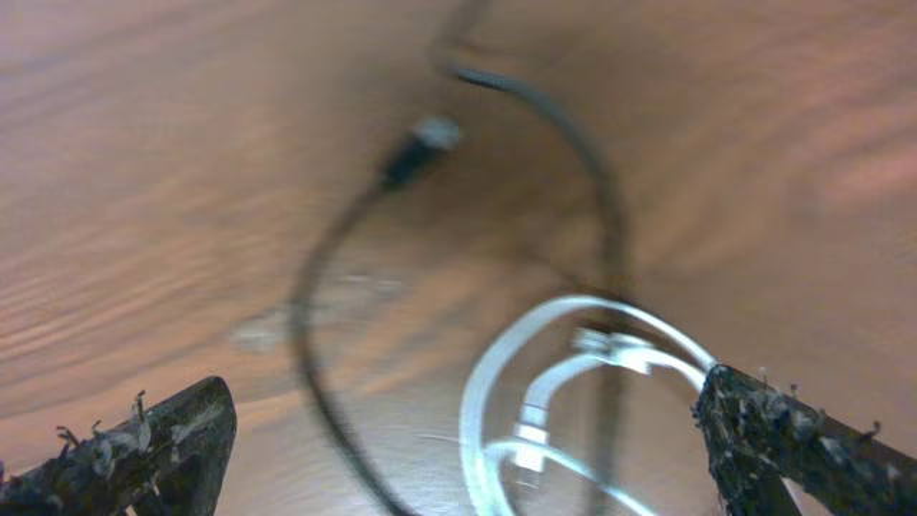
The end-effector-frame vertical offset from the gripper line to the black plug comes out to 30 mm up.
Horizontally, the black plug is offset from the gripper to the left.
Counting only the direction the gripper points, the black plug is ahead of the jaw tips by 159 mm.
